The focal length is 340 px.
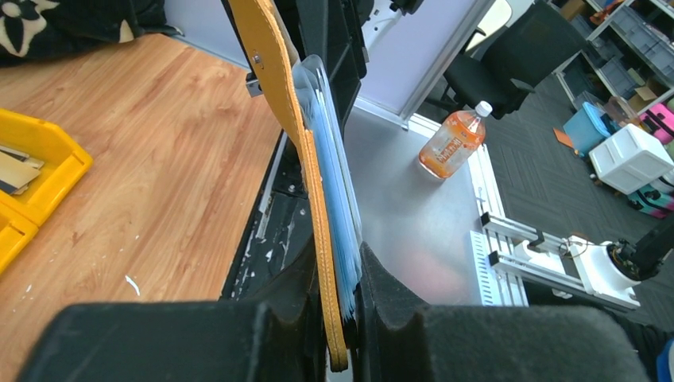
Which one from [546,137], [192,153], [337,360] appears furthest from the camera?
[546,137]

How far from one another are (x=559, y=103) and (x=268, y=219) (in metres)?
4.707

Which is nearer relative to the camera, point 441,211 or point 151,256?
point 151,256

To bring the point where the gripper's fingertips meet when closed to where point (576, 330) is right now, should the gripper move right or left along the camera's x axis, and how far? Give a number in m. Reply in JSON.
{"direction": "right", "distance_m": 0.023}

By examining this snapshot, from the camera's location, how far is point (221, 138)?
2.148 feet

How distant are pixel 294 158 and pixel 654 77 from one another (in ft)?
15.714

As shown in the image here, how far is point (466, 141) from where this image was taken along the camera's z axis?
752 mm

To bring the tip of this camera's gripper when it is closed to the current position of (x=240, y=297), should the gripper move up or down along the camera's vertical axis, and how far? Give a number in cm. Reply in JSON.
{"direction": "down", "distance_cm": 13.0}

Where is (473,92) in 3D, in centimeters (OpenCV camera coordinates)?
(83.2, -65.0, 218.3)

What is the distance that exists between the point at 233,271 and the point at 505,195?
7.860ft

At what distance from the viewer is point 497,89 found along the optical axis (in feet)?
7.750

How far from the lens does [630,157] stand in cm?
303.0

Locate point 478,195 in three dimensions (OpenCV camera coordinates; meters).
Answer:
(0.352, 0.002, 0.888)

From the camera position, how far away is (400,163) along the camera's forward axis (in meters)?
0.831

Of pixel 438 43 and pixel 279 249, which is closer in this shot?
pixel 279 249

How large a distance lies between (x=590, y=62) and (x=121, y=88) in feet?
17.602

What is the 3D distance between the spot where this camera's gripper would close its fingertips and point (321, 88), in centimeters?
6.9

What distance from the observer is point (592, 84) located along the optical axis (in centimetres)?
428.6

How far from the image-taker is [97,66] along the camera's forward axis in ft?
2.083

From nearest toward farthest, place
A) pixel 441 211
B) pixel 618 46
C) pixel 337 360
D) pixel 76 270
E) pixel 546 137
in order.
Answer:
1. pixel 337 360
2. pixel 76 270
3. pixel 441 211
4. pixel 546 137
5. pixel 618 46

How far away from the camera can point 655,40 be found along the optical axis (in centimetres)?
374.0

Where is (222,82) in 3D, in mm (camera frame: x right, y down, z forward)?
(-264, -244, 746)

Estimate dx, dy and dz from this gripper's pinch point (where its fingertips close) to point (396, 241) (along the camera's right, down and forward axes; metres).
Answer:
(0.106, 0.075, 0.533)

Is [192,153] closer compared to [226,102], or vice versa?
[192,153]

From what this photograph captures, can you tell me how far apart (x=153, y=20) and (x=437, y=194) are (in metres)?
0.747

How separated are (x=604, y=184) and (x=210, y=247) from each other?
13.079 ft

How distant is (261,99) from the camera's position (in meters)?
0.768
